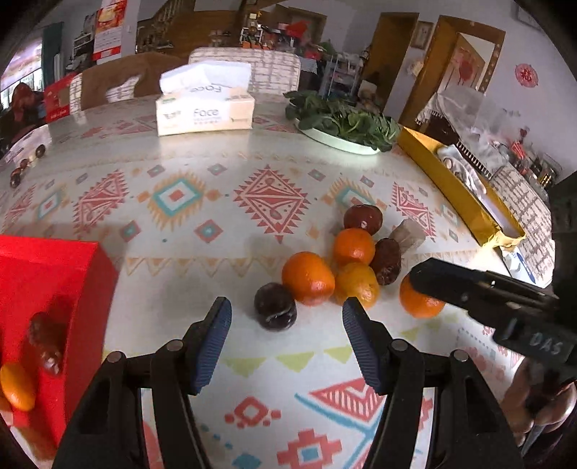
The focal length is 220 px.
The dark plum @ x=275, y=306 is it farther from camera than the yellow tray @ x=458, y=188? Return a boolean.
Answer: False
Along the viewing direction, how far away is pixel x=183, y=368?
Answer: The estimated depth of pixel x=183, y=368 from the camera is 6.5 cm.
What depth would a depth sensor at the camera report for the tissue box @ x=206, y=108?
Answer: In this image, the depth of the tissue box @ x=206, y=108 is roughly 24.2 cm.
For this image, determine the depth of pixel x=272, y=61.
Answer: Pixel x=272, y=61 has a depth from the camera of 59.2 cm.
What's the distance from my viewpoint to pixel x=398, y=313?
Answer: In camera coordinates, pixel x=398, y=313 has a depth of 15.2 cm.
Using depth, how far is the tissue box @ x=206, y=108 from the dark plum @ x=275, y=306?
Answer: The tissue box @ x=206, y=108 and the dark plum @ x=275, y=306 sit about 26.9 cm from each other.
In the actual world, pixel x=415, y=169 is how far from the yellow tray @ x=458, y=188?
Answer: As the crow flies, pixel x=415, y=169 to the yellow tray @ x=458, y=188 is 9.8 cm.
